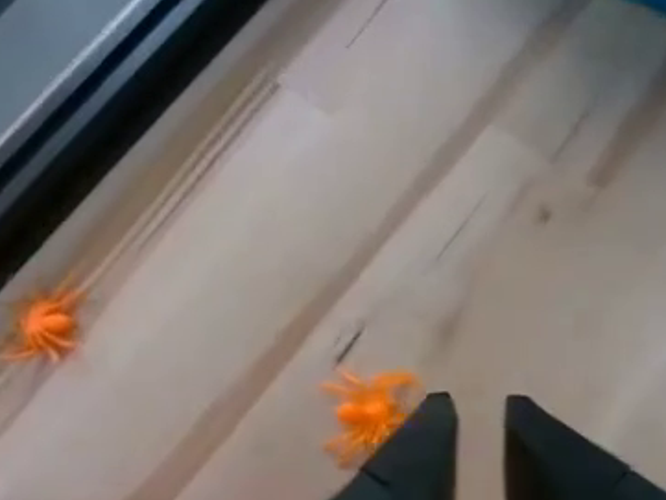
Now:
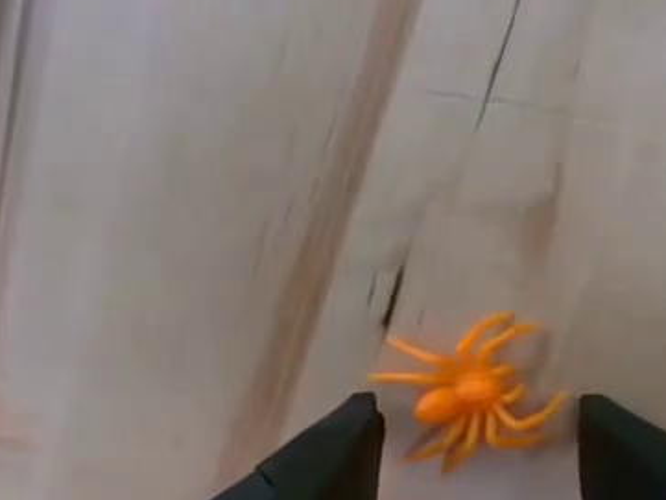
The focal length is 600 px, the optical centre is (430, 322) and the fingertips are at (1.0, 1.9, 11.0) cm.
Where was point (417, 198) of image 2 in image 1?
[384, 296]
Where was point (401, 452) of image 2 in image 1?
[323, 439]
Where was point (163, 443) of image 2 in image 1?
[179, 387]
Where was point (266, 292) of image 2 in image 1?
[281, 320]
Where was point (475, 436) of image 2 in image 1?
[365, 438]
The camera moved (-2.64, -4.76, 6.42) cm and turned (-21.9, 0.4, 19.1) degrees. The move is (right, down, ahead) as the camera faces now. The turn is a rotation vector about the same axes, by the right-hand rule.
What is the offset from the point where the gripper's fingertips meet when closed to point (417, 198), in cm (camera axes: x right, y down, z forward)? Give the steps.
In image 1: (384, 296)
Lens distortion: small
Without the rotation = (384, 296) rotated by (21.9, -0.4, -19.1) degrees = (328, 74)
Shift in y = 74 − 198 = -124 px
Pixels from centre = 74 − 322 = -248 px
Depth = (focal length × move down − pixels from centre × move ahead) ÷ shift = (600 × (-4.76) − (-248) × 6.42) ÷ (-124) = (-2856 − (-1592.16)) ÷ (-124) = -1263.84 ÷ (-124) = 10.2 cm
Right of the camera = (x − centre x) × depth ÷ focal length = (417 − 430) × 10.2 ÷ 600 = -0.2 cm
Down from the camera = (y − centre y) × depth ÷ focal length = (198 − 322) × 10.2 ÷ 600 = -2.1 cm
Offset = (right, down, depth) − fingertips = (-0.2, -2.1, 10.2) − (1.0, 1.9, 11.0) = (-1.2, -4.0, -0.8) cm
Between the fingers? no
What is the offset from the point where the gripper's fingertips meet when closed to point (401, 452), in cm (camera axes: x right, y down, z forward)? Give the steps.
In image 1: (323, 439)
Lens distortion: small
Without the rotation = (323, 439) rotated by (21.9, -0.4, -19.1) degrees = (326, 240)
Shift in y = 240 − 452 = -212 px
Pixels from centre = 240 − 322 = -82 px
Depth = (focal length × move down − pixels from centre × move ahead) ÷ shift = (600 × (-4.76) − (-82) × 6.42) ÷ (-212) = (-2856 − (-526.44)) ÷ (-212) = -2329.56 ÷ (-212) = 11.0 cm
Right of the camera = (x − centre x) × depth ÷ focal length = (401 − 430) × 11.0 ÷ 600 = -0.5 cm
Down from the camera = (y − centre y) × depth ÷ focal length = (452 − 322) × 11.0 ÷ 600 = 2.4 cm
Offset = (right, down, depth) − fingertips = (-0.5, 2.4, 11.0) − (1.0, 1.9, 11.0) = (-1.5, 0.5, 0.0) cm
Between the fingers? yes
